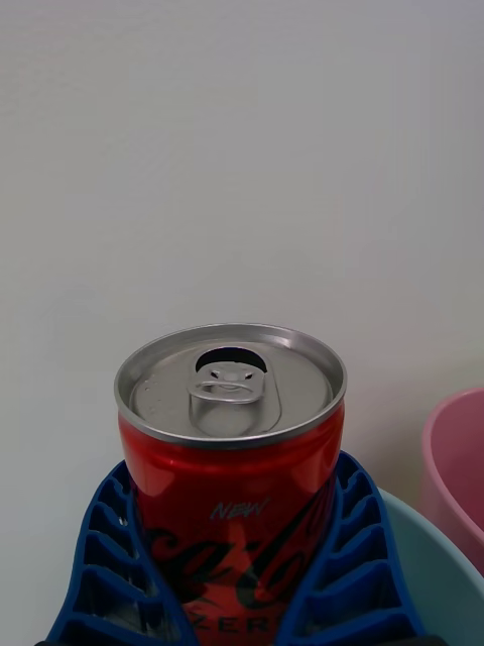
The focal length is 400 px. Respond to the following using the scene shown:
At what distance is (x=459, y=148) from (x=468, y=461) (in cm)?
21.9

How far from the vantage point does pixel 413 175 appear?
266 millimetres

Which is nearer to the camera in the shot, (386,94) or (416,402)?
(386,94)

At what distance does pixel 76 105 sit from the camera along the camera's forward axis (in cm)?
22.8

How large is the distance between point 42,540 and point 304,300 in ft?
0.792

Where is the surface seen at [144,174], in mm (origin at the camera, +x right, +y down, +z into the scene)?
(-57, -90, 235)

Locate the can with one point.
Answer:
(232, 474)

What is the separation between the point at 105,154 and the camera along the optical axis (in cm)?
23.0

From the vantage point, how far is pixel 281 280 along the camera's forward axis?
26.4 centimetres

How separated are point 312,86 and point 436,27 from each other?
0.088 metres

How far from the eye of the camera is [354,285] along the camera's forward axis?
278 mm

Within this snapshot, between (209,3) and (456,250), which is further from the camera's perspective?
(456,250)

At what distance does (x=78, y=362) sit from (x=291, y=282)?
0.487 feet

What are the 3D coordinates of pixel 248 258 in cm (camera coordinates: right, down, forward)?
(0.5, -4.3, 25.9)

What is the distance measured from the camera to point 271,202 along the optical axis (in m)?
0.251

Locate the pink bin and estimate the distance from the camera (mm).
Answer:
(453, 464), 276 mm

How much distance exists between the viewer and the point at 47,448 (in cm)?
25.8

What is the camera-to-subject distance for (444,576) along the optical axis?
0.171 meters

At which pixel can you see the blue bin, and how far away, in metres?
(440, 550), 0.173 metres
